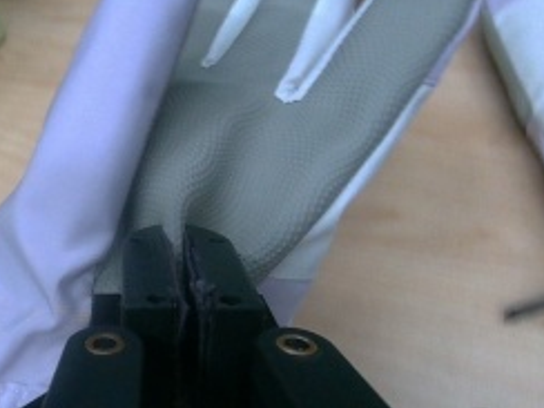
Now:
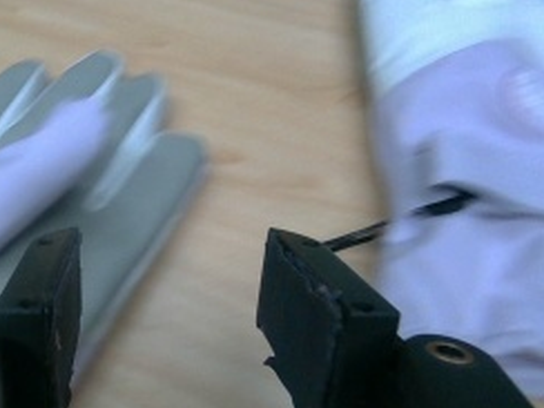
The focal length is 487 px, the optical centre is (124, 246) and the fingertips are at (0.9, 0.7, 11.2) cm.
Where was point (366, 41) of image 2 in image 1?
[518, 75]
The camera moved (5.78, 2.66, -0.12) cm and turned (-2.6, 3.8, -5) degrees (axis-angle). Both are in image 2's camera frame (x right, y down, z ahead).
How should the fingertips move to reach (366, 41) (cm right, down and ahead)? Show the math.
In image 1: (518, 75)
Lens distortion: small
Corrected for the turn = (518, 75) rotated by (2.6, -3.8, 5) degrees = (486, 92)
Shift in x = 486 − 366 = 120 px
Pixels from centre = 486 − 124 = 362 px
Depth = (focal length × move right − pixels from centre × move ahead) ÷ shift = (487 × 5.78 − 362 × (-0.12)) ÷ 120 = (2814.86 − (-43.44)) ÷ 120 = 2858.3 ÷ 120 = 23.8 cm
Right of the camera ≈ 12.0 cm
Down from the camera ≈ -10.2 cm
From the fingertips = (right, down, depth) − fingertips = (12.0, -10.2, 23.8) − (0.9, 0.7, 11.2) = (11.1, -10.9, 12.6) cm
Between the fingers? no
